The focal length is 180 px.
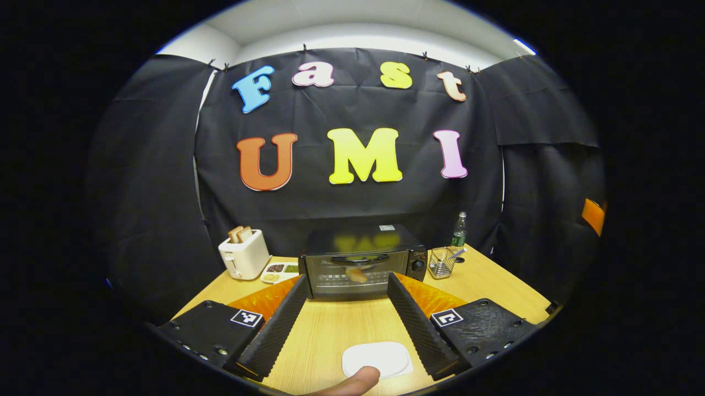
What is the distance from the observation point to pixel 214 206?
2.323ft

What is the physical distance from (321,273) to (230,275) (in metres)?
0.42

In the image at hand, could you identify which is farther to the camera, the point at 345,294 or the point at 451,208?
the point at 451,208

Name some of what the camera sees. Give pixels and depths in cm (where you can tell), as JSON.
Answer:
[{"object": "white plate", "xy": [377, 359]}, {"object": "table", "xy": [495, 286]}, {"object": "electric oven", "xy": [361, 261], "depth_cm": 37.8}]

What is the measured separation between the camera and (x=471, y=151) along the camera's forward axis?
755 millimetres

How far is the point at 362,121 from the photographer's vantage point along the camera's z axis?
30.15 inches

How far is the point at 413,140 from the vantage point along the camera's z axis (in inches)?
31.44

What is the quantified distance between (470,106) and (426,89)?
28.5cm

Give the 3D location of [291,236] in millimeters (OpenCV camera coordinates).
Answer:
(-281, 186, 785)

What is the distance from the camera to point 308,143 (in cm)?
75.5

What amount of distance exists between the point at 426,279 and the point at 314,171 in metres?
0.67

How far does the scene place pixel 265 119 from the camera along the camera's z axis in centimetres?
70.2

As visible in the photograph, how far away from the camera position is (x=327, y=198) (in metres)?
0.79

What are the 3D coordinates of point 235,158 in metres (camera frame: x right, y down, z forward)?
(-0.562, -0.239, 0.704)

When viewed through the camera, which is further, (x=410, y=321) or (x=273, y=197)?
(x=273, y=197)

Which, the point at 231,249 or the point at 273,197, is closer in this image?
the point at 231,249

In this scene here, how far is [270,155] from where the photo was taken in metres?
0.74

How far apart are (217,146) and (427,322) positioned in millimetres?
998
